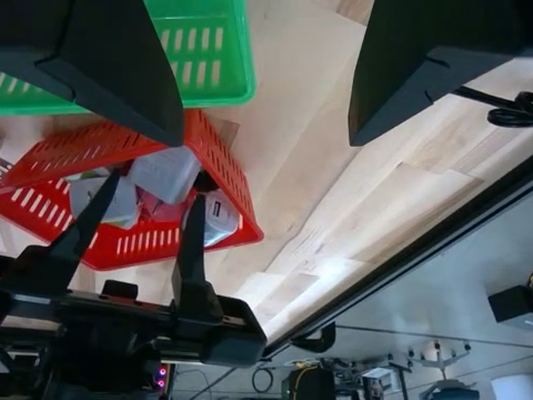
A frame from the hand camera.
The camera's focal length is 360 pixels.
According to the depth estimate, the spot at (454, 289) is 8 feet from the camera.
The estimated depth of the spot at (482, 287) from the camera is 8 feet.
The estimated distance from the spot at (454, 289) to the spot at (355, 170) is 9 feet.
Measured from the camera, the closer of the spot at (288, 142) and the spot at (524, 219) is the spot at (288, 142).
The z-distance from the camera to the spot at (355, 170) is 1 foot.
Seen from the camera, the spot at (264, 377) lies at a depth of 15 feet.
